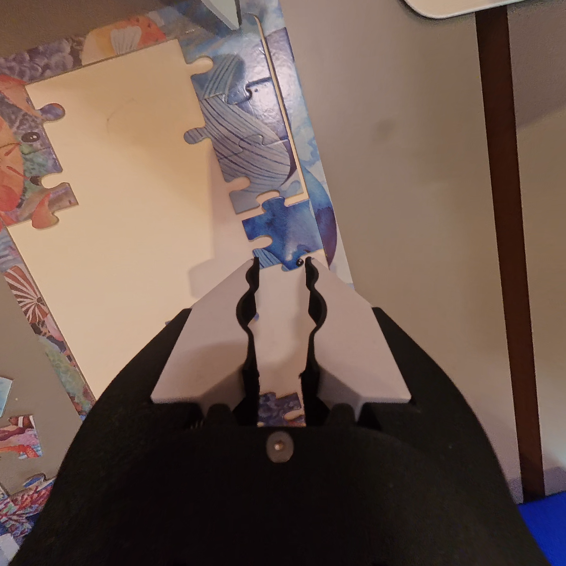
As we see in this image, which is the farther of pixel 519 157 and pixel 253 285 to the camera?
pixel 519 157

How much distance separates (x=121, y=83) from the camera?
140 millimetres

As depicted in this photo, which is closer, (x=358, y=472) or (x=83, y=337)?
(x=358, y=472)

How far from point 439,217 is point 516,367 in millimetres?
139

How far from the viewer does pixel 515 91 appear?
0.505 ft

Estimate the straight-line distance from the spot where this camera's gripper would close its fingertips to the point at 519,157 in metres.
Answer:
0.175

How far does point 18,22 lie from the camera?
0.431ft

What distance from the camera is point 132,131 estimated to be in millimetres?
144

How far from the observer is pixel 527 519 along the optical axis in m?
0.197

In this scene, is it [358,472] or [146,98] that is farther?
[146,98]

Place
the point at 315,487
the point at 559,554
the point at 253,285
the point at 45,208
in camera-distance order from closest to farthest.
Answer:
the point at 315,487 < the point at 253,285 < the point at 45,208 < the point at 559,554

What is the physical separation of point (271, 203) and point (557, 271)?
21.7cm

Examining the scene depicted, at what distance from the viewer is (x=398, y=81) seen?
0.489 ft

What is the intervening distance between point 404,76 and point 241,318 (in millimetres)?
180

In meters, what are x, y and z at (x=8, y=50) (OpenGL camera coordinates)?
(-0.154, 0.130, -0.133)

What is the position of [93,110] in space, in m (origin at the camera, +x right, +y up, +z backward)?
(-0.113, 0.103, -0.141)

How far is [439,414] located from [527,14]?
0.800 ft

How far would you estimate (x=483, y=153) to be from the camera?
0.523 ft

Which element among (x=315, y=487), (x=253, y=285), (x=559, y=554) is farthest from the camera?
(x=559, y=554)

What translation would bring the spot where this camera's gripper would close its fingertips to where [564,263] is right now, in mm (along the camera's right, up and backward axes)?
(208, -1, -24)

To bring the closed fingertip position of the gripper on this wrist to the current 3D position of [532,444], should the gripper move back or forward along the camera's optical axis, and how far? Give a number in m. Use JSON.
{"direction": "forward", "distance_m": 0.050}

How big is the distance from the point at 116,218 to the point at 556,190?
0.300 m

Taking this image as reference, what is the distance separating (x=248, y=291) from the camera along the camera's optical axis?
0.335 ft

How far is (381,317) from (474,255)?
0.440 feet

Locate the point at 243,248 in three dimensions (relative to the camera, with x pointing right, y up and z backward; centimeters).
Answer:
(-2.7, 2.4, -16.0)

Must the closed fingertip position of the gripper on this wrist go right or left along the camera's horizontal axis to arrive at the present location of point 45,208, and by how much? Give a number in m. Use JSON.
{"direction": "left", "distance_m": 0.149}

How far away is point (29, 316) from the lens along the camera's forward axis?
0.520 ft
